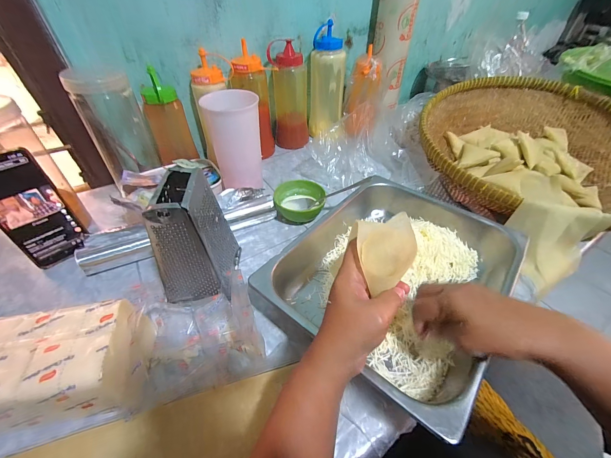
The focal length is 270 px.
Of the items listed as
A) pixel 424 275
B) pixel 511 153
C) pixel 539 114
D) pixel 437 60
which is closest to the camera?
pixel 424 275

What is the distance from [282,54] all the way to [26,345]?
2.029 ft

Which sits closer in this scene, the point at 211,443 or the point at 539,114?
the point at 211,443

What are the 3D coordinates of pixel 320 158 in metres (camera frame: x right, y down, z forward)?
(0.031, -0.140, 0.545)

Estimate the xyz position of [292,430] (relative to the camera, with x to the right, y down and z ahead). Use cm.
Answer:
(-1.0, 15.3, 20.7)

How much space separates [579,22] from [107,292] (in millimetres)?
2029

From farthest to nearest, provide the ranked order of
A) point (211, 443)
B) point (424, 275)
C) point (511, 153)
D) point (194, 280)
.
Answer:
point (511, 153)
point (424, 275)
point (194, 280)
point (211, 443)

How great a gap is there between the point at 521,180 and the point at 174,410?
64.4 centimetres

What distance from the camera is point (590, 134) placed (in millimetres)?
609

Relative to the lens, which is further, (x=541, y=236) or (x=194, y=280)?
(x=541, y=236)

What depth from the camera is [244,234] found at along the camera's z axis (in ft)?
1.59

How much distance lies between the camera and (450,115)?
0.67 meters

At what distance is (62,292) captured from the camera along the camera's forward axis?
0.39 m

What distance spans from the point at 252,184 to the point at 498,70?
0.69 m

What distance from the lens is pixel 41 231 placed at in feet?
1.30

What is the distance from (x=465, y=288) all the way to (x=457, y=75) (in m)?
0.83

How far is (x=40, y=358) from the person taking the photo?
0.829 ft

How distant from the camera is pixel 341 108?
0.70 m

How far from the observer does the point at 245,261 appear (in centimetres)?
43.8

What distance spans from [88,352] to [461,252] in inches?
19.39

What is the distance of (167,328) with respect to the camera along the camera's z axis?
1.159ft

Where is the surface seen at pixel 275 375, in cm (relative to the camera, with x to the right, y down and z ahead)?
(-3.4, 16.4, 30.4)

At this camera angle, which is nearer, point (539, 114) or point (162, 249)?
point (162, 249)
